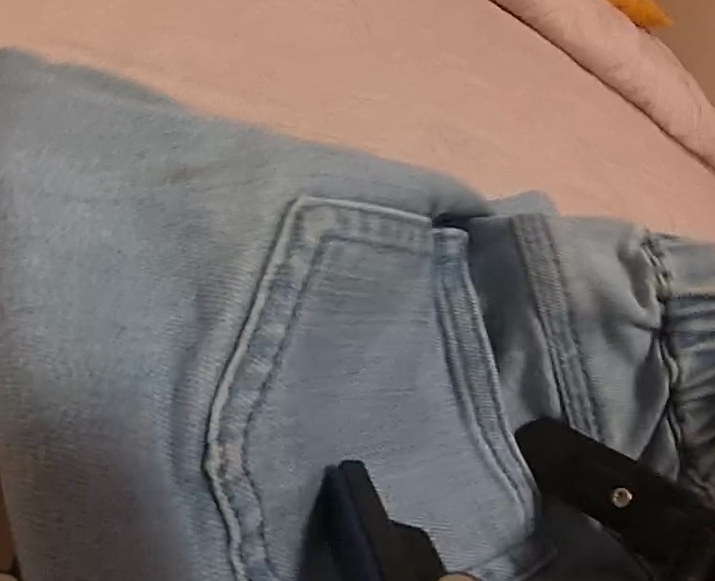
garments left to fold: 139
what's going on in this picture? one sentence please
a pair of light-blue denim bottoms is lying on a pale pink surface, with the black parts of a gripper reaching in from the bottom.

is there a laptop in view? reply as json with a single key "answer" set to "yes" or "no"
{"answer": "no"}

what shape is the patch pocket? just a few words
five-sided, with a shallow point

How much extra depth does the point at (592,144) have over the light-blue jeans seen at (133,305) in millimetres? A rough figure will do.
334

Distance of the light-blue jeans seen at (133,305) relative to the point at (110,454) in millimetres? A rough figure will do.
29

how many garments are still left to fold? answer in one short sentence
there are 139 garments left to fold.

